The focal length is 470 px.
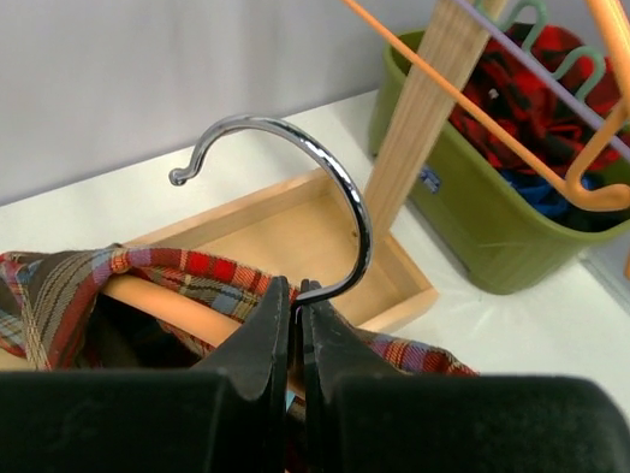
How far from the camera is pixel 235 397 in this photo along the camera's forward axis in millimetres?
40

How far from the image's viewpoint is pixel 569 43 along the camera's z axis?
565 millimetres

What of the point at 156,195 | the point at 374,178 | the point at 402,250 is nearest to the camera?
the point at 374,178

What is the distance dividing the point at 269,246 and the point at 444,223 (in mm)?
236

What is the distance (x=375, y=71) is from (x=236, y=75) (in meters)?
0.268

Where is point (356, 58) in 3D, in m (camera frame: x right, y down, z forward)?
(0.067, -0.288, 0.756)

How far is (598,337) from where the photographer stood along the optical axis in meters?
0.619

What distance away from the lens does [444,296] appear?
0.624 meters

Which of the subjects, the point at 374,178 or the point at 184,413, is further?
the point at 374,178

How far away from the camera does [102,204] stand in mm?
638

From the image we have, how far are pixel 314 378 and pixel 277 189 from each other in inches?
22.03

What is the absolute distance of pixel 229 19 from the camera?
1.906 ft

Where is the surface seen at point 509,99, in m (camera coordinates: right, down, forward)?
(0.236, -0.167, 0.569)

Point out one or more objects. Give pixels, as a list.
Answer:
- pale orange hanger (166, 301)
- metal hook (346, 183)

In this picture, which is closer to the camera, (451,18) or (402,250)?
(451,18)

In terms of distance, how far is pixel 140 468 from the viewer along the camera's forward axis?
30 millimetres

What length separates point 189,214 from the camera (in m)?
0.645

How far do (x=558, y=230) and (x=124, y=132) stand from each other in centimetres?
55.0
